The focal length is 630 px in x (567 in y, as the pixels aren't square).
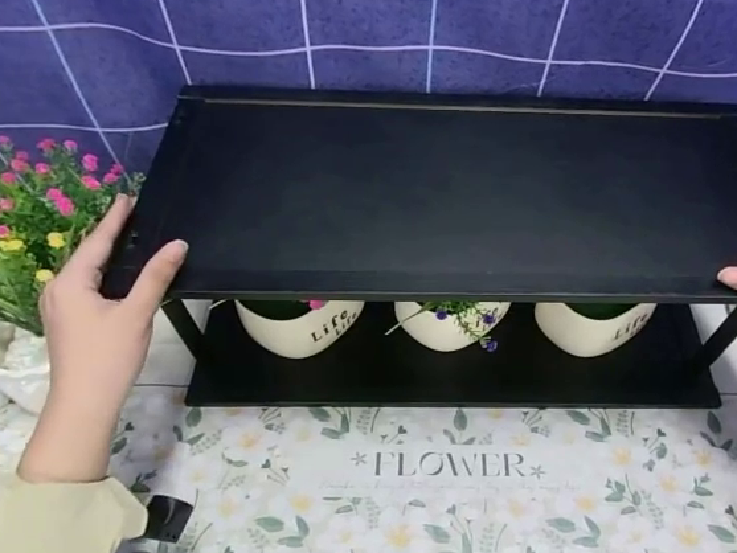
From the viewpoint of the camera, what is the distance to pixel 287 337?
1.784 ft

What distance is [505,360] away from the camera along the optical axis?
0.584 meters

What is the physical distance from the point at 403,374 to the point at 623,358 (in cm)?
20.7

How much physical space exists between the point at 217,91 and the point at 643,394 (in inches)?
18.28

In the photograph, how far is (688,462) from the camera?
0.491 meters

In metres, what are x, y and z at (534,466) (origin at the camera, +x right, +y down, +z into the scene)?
(0.136, 0.173, 0.500)

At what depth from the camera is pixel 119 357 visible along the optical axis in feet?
1.241

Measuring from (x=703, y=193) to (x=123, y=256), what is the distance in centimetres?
39.8

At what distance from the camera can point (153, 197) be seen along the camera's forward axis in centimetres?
46.1

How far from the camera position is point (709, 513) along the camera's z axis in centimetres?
46.4

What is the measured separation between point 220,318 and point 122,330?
0.718 feet

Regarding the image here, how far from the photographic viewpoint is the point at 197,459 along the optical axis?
53.0 centimetres

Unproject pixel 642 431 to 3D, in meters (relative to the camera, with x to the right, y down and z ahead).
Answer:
(0.236, 0.149, 0.513)

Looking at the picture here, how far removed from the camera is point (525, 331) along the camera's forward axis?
59.0 centimetres

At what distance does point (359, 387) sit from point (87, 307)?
11.01 inches

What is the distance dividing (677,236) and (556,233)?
0.278ft

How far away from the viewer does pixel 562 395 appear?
54.6 cm

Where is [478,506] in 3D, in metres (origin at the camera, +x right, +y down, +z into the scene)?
(0.086, 0.201, 0.483)
